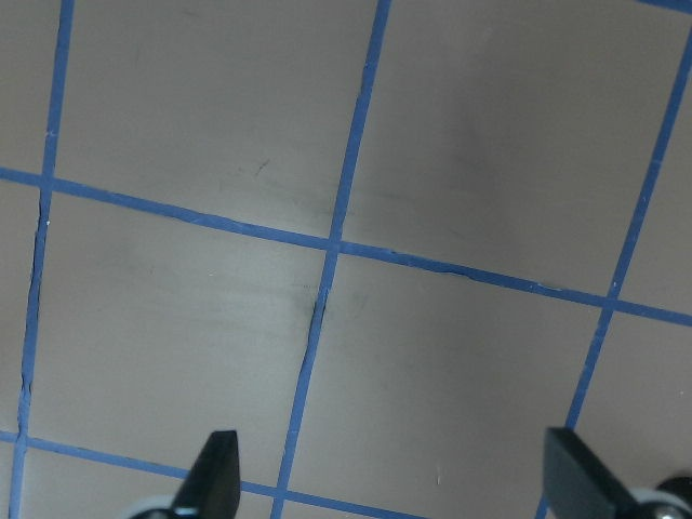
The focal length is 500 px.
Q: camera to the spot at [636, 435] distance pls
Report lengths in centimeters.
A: Approximately 45.0 cm
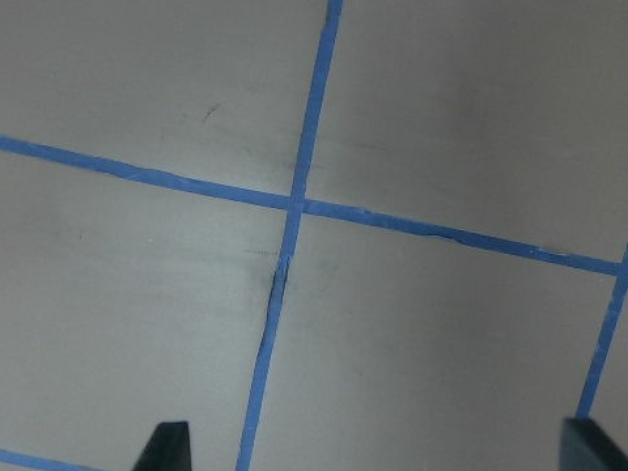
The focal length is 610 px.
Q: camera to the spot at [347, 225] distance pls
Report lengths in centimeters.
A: Approximately 43.0 cm
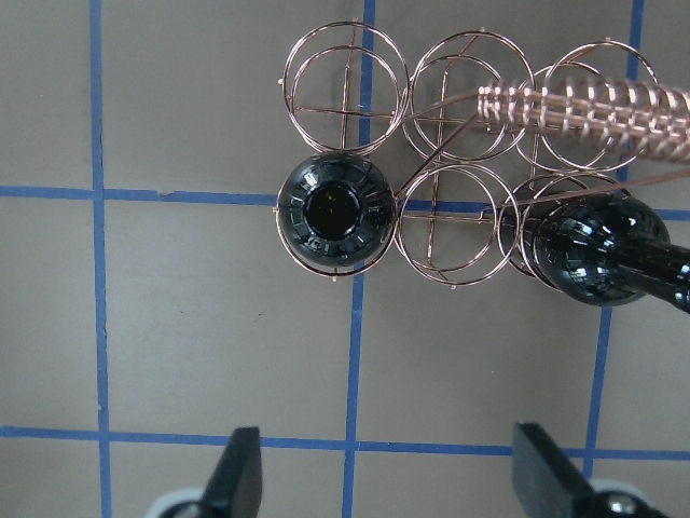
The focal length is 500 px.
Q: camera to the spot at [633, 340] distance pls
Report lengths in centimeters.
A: Approximately 47.8 cm
